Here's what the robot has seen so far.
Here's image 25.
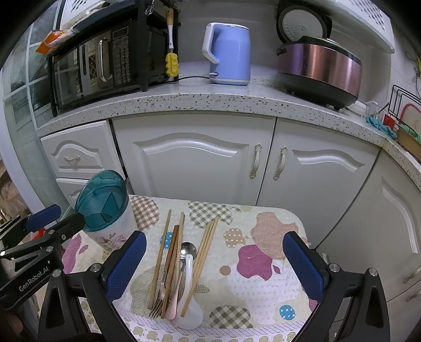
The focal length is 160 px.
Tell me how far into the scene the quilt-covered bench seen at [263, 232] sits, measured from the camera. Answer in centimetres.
34.6

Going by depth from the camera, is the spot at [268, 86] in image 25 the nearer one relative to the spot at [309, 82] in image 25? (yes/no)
no

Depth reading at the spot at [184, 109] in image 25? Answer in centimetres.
32.9

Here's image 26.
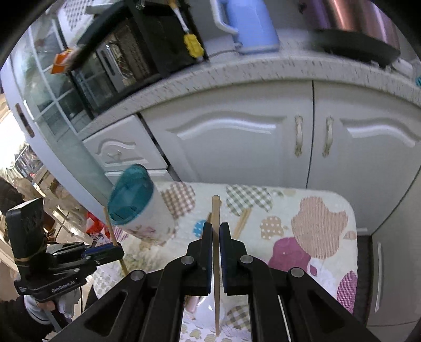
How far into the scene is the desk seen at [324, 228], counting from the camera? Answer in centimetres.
24.1

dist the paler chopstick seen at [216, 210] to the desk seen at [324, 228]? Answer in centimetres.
25.0

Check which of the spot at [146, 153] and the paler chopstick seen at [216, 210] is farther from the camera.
spot at [146, 153]

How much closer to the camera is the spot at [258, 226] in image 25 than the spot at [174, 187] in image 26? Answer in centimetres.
8.0

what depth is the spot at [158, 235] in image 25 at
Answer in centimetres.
33.4

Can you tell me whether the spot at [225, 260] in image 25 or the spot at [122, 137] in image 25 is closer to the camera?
spot at [225, 260] in image 25

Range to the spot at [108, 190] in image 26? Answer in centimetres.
77.8

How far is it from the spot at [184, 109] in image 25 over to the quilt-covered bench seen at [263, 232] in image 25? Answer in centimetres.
32.9

